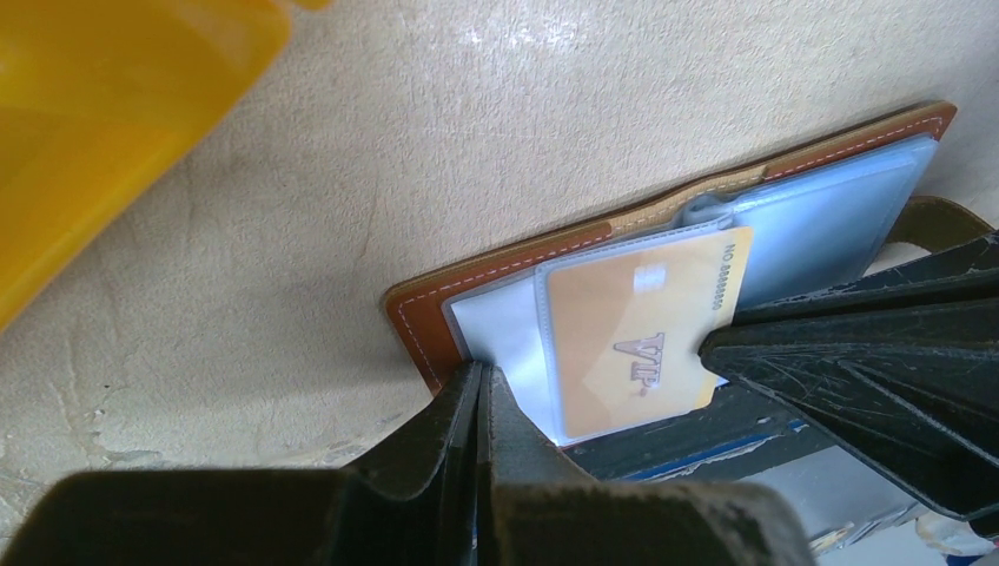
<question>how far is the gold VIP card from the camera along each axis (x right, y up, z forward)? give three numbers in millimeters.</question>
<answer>(36, -3, 140)</answer>
